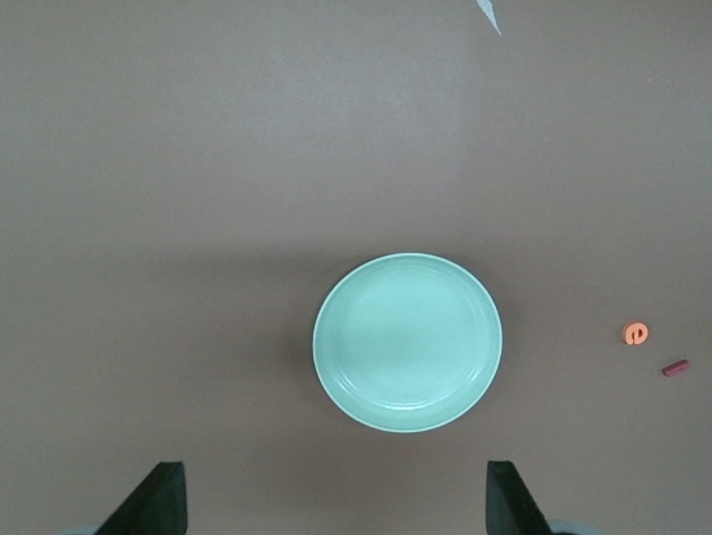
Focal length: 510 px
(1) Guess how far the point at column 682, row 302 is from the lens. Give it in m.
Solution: 0.551 m
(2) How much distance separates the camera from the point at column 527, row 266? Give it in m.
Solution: 0.539 m
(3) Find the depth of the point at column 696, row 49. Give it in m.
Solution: 0.500 m
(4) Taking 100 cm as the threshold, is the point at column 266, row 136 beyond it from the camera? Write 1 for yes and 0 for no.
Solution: 0
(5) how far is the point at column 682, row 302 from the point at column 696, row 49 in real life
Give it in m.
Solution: 0.262 m
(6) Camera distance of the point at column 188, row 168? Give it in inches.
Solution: 20.2 in
